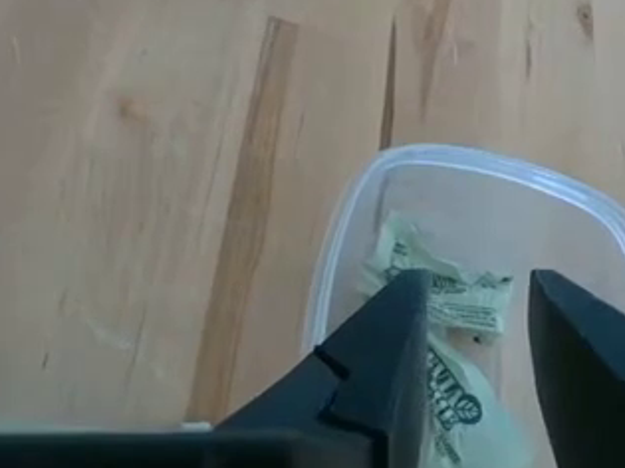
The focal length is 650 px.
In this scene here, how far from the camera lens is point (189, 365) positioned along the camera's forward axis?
0.591 feet

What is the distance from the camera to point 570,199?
155mm

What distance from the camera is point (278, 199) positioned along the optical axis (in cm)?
20.1

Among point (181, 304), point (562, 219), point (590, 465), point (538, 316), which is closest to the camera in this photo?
point (590, 465)

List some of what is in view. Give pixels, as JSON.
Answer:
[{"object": "clear plastic tub", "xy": [475, 336]}]

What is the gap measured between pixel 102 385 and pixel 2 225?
0.163 ft

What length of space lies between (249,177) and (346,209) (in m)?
0.061

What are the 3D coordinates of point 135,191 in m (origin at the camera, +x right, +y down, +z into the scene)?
(-0.048, -0.012, 0.194)

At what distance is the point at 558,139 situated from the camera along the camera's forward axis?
9.01 inches

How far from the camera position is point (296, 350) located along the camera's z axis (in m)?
0.186

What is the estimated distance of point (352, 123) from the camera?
214mm

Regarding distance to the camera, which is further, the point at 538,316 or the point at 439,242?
the point at 439,242

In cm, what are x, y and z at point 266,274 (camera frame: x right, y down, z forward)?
(-1.2, 1.1, 19.2)

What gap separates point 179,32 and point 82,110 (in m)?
0.040

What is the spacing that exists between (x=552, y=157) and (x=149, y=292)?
5.64 inches

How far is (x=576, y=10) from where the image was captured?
0.254 metres

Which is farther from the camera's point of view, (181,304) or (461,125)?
(461,125)

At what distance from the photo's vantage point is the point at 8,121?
0.193 metres
